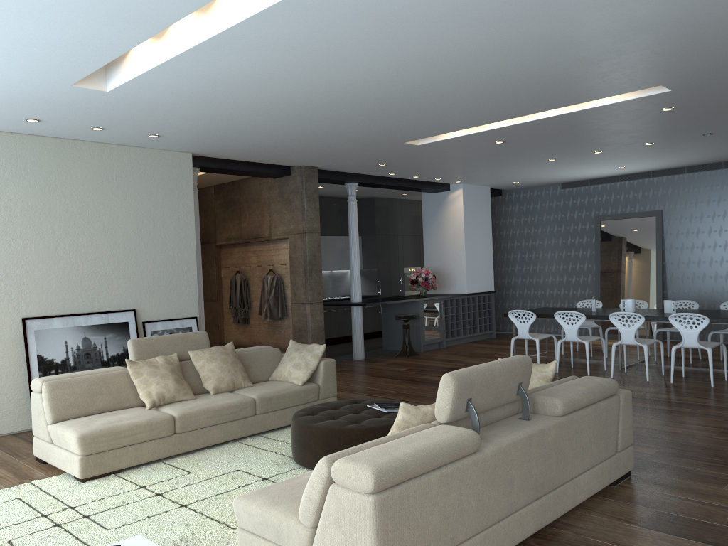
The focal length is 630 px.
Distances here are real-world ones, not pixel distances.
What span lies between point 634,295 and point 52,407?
968cm

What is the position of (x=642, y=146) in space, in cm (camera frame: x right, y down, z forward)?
(382, -173, 865)

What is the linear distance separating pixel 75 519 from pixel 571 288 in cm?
1028

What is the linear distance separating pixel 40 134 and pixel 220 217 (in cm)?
422

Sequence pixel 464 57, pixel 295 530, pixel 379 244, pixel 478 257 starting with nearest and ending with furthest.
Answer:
pixel 295 530 < pixel 464 57 < pixel 478 257 < pixel 379 244

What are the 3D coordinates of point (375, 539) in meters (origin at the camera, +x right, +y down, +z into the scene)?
(0.05, 1.05, 2.49)

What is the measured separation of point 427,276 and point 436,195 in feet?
6.14

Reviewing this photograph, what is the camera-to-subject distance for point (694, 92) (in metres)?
5.85

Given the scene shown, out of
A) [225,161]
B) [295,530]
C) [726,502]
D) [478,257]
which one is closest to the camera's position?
[295,530]

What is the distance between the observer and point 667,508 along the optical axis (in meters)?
3.72

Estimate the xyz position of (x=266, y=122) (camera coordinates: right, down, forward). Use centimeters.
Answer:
(-98, -151, 634)

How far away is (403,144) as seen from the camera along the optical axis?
307 inches

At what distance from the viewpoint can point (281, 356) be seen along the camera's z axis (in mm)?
6636

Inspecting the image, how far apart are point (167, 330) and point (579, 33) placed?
5.43 meters

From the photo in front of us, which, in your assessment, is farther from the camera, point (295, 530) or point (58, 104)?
point (58, 104)

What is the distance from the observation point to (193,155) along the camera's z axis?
807cm

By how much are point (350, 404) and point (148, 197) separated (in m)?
3.74

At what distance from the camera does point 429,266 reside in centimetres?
1239

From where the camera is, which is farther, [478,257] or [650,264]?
[478,257]

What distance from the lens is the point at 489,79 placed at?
5.19 meters

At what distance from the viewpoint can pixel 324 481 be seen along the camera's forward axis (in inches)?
106

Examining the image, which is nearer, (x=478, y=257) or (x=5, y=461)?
(x=5, y=461)

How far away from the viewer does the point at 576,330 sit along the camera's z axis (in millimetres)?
8136
